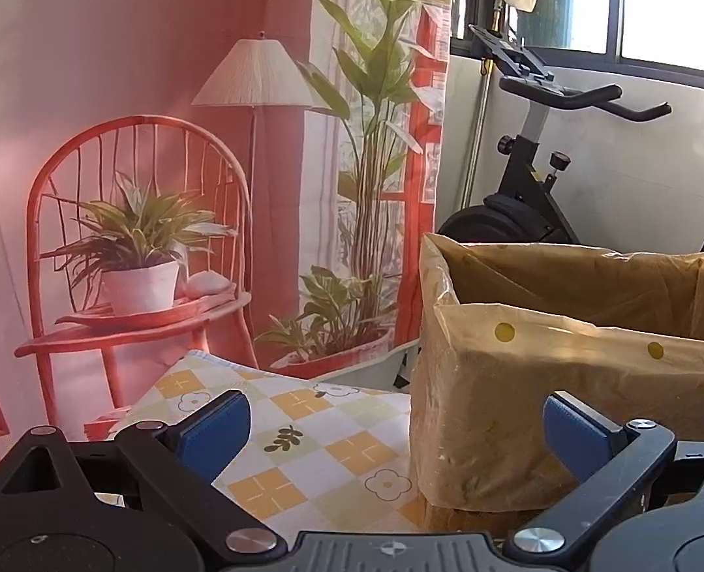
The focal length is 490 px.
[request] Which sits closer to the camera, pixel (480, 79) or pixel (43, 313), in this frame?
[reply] Weighing pixel (480, 79) against pixel (43, 313) for camera distance, the nearer is pixel (43, 313).
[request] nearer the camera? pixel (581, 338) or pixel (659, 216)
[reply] Between pixel (581, 338) and pixel (659, 216), the lens is nearest to pixel (581, 338).
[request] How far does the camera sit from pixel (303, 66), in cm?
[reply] Relative to the camera, pixel (303, 66) sits at a depth of 82.5 centimetres.
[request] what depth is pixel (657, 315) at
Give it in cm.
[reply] The depth of pixel (657, 315) is 41.1 centimetres.
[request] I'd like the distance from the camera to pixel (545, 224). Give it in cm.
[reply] The camera sees pixel (545, 224) at a depth of 120.2 centimetres.
